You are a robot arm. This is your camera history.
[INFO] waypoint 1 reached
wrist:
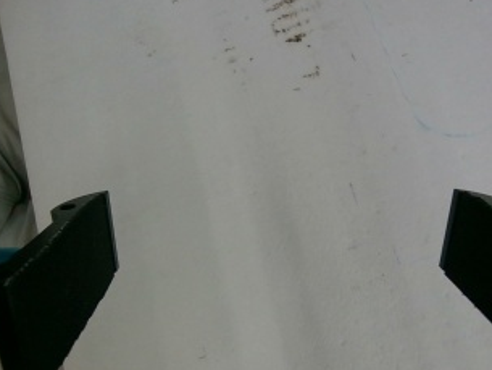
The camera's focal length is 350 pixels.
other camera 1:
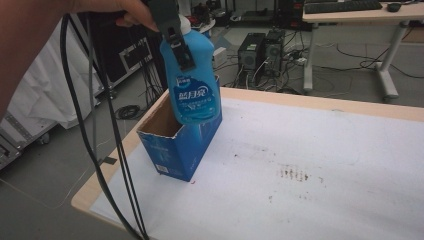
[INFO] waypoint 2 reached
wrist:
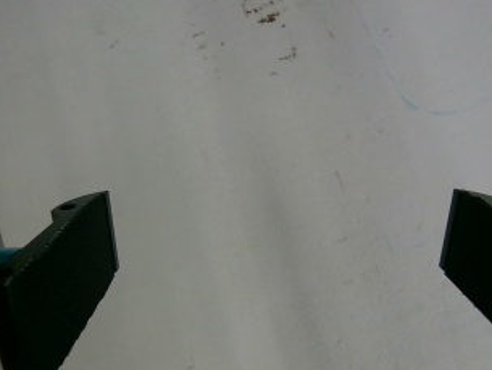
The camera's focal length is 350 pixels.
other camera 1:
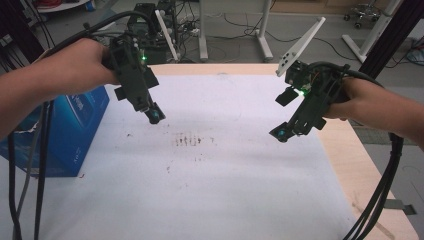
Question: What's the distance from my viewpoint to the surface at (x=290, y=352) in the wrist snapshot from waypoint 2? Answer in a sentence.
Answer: The distance between the camera and the surface at (x=290, y=352) in the wrist snapshot from waypoint 2 comes out to 0.225 m.

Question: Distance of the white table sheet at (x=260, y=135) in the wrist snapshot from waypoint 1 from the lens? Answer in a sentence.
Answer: The distance between the lens and the white table sheet at (x=260, y=135) in the wrist snapshot from waypoint 1 is 0.270 m.

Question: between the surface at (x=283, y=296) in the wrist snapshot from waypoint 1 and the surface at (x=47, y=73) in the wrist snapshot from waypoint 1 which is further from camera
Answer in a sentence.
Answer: As for the surface at (x=283, y=296) in the wrist snapshot from waypoint 1 and the surface at (x=47, y=73) in the wrist snapshot from waypoint 1, the farther away is the surface at (x=47, y=73) in the wrist snapshot from waypoint 1.

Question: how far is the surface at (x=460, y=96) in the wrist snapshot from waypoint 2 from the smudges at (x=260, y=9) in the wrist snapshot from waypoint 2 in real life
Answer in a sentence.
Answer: The actual distance between the smudges at (x=260, y=9) in the wrist snapshot from waypoint 2 and the surface at (x=460, y=96) in the wrist snapshot from waypoint 2 is close to 0.156 m.

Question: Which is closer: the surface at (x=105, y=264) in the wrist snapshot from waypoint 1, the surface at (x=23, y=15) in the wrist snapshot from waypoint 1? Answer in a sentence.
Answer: Between the surface at (x=105, y=264) in the wrist snapshot from waypoint 1 and the surface at (x=23, y=15) in the wrist snapshot from waypoint 1, the one closer to the camera is the surface at (x=105, y=264) in the wrist snapshot from waypoint 1.

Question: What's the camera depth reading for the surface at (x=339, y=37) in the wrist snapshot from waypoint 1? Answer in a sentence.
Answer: The picture puts the surface at (x=339, y=37) in the wrist snapshot from waypoint 1 at a depth of 0.280 m.

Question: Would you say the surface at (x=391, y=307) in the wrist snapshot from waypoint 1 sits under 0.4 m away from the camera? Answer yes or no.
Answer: Yes.

